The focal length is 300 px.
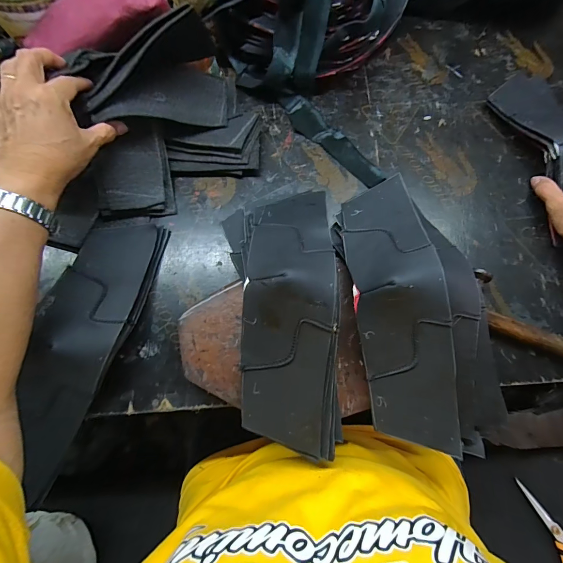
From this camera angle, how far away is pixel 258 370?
11.55 inches

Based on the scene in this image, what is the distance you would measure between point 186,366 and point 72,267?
0.175 metres

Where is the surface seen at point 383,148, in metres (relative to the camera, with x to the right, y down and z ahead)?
(0.149, -0.190, 0.422)

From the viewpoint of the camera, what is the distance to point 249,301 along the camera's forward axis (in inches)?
11.28

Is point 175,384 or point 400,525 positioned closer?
point 400,525

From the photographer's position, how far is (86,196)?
15.40 inches

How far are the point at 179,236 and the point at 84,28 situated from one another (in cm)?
24.8

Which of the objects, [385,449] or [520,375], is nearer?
[520,375]

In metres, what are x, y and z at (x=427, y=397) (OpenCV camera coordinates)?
(0.140, 0.109, 0.280)

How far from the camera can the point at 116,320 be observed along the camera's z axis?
340 millimetres

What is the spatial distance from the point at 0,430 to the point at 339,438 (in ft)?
0.892

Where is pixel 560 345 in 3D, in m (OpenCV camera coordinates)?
(0.309, 0.070, 0.312)

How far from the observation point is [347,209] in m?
0.361

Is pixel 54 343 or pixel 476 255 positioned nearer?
pixel 54 343

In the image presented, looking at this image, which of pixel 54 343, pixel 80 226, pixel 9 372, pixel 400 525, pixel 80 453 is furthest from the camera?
pixel 80 453

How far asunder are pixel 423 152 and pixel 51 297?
0.494 metres

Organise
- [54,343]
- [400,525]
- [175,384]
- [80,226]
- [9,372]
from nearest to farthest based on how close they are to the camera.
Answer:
1. [400,525]
2. [9,372]
3. [54,343]
4. [175,384]
5. [80,226]

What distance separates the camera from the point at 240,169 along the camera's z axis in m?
0.410

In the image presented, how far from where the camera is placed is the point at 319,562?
21.1cm

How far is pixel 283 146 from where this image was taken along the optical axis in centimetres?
43.1

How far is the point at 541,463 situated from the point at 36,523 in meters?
0.753

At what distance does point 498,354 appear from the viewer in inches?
13.31

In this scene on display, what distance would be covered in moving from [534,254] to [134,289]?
19.44 inches
